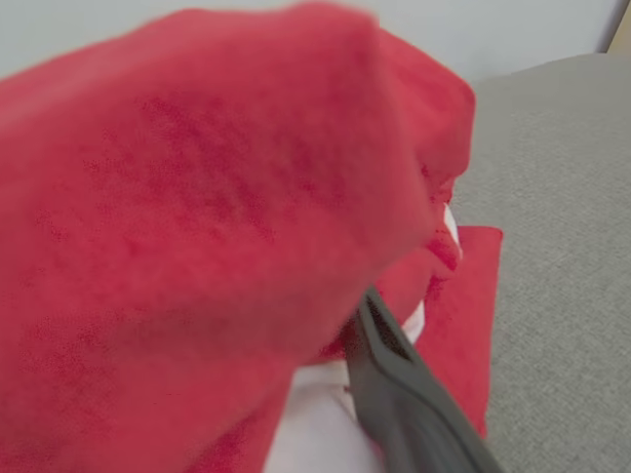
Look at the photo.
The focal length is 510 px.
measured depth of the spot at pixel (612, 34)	91.5 centimeters.
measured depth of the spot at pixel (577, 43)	85.0 centimeters.
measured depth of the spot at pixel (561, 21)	78.3 centimeters.
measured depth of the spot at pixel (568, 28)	80.8 centimeters.
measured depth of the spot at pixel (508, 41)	72.0 centimeters.
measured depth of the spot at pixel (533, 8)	71.7 centimeters.
